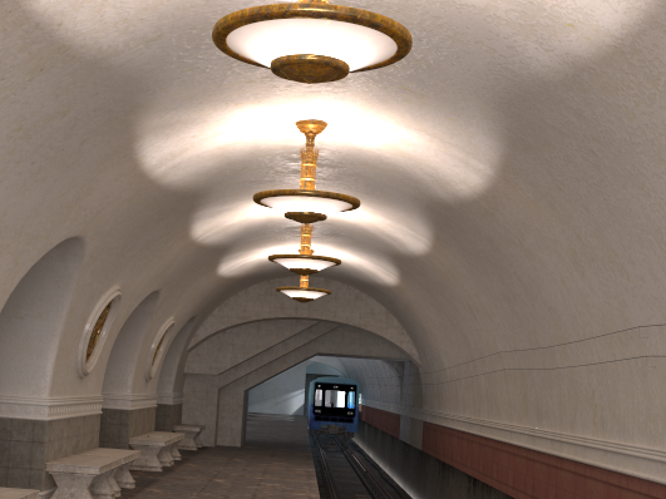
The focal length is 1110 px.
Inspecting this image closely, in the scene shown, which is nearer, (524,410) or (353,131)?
(353,131)

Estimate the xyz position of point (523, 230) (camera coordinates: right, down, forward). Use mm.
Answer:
(1803, -178, 10842)

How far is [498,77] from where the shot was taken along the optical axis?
7871 millimetres

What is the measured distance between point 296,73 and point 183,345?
735 inches

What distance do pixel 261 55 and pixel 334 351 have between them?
21764 millimetres

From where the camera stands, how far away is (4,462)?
11879 millimetres

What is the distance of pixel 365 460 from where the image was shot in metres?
41.6

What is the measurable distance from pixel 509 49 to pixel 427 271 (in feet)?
31.9

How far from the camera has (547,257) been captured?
10743 millimetres

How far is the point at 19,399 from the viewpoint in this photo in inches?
471

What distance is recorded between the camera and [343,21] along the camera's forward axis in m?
5.30

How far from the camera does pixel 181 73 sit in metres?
8.34

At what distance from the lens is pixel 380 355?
27.1 meters

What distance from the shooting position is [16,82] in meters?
6.77

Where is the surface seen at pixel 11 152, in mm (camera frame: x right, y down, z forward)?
(-2236, -681, 7634)

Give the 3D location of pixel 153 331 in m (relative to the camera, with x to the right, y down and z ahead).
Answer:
(-3.04, 1.39, 18.63)

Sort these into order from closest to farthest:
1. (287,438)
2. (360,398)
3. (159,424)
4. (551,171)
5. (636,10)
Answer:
(636,10) → (551,171) → (159,424) → (287,438) → (360,398)

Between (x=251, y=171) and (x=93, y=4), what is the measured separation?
20.2 feet

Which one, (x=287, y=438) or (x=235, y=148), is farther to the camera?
(x=287, y=438)

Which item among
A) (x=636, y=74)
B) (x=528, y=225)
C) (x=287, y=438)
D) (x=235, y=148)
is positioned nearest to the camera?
(x=636, y=74)

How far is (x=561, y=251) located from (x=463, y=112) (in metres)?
1.93

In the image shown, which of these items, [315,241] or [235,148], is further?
[315,241]

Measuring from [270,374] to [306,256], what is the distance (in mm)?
12618
